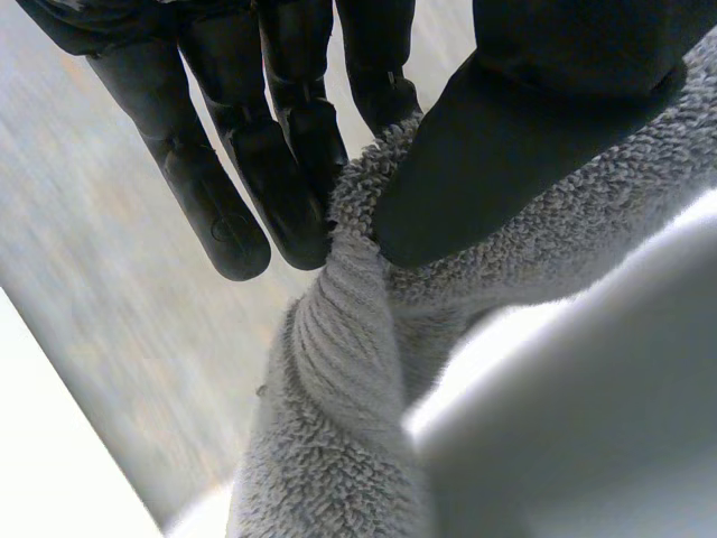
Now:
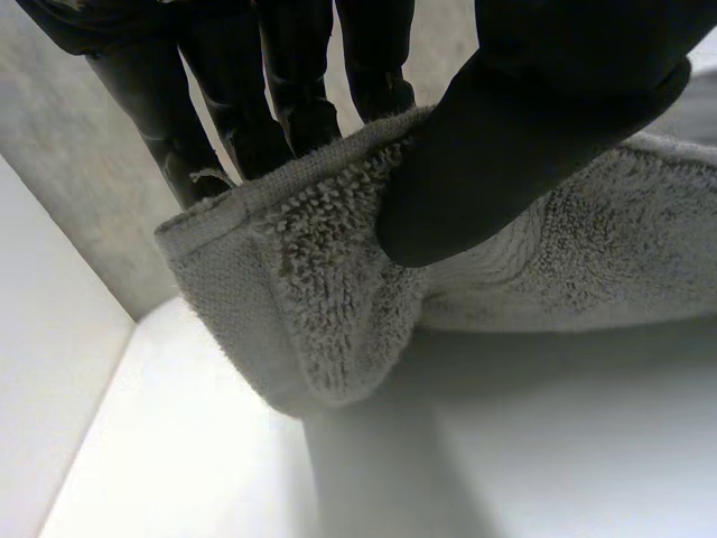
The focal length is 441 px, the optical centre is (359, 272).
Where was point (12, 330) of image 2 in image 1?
out of view
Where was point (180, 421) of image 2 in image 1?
out of view
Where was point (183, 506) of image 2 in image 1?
out of view
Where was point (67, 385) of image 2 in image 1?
out of view
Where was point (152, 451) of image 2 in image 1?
out of view
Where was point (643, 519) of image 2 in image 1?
out of view
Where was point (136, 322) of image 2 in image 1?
[164, 533]
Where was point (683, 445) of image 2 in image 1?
out of view
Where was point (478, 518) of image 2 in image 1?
out of view
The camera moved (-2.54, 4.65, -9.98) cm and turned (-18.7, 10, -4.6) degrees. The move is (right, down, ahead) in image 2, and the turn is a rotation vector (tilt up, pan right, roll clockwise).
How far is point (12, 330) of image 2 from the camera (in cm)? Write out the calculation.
In image 1: out of view, so can't triangulate
Depth by eye: about 45.1 cm
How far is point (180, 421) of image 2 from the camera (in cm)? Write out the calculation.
In image 1: out of view, so can't triangulate
Depth by eye: about 40.6 cm
